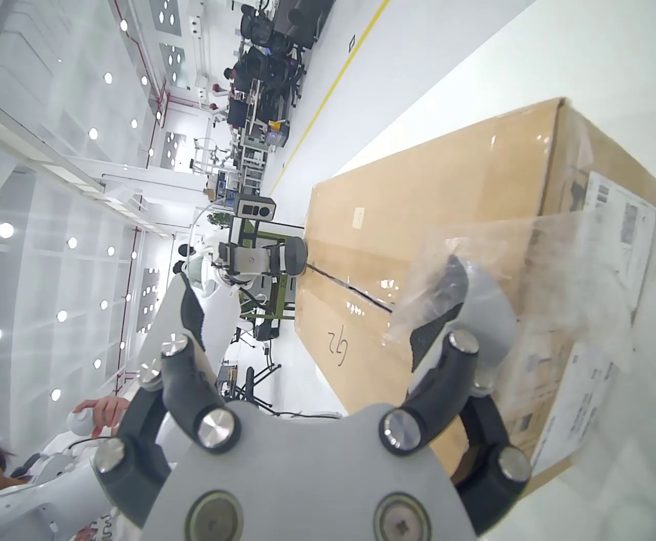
Could you estimate how far the spot at pixel [482, 299] is from the camera?
[A] 7.8 cm
[B] 16.4 cm
Answer: [A]
Range to the spot at pixel [331, 252]?
[A] 18.3 cm
[B] 29.7 cm
Answer: [B]
The spot at pixel [396, 53] to the spot at pixel [482, 299], how far?
[A] 797.0 cm
[B] 509.6 cm
[C] 325.9 cm
[D] 208.4 cm
Answer: [D]
Where along the depth axis is the spot at pixel [377, 193], counting from the camera?
[A] 31.8 cm
[B] 21.2 cm
[C] 47.7 cm
Answer: [B]
From where this photo was taken, how far away is the spot at pixel [458, 244]?
[A] 6.5 cm
[B] 11.2 cm
Answer: [B]
Looking at this photo, what's the depth of the spot at pixel [451, 179]?
[A] 14.1 cm
[B] 28.1 cm
Answer: [A]
Give me the depth of the spot at pixel [396, 53].
[A] 245.0 cm
[B] 154.4 cm
Answer: [B]
